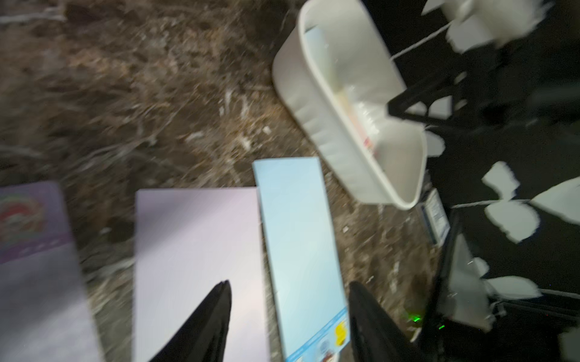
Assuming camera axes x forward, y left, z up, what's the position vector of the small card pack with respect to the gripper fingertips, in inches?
(12.5, -12.0, -1.1)
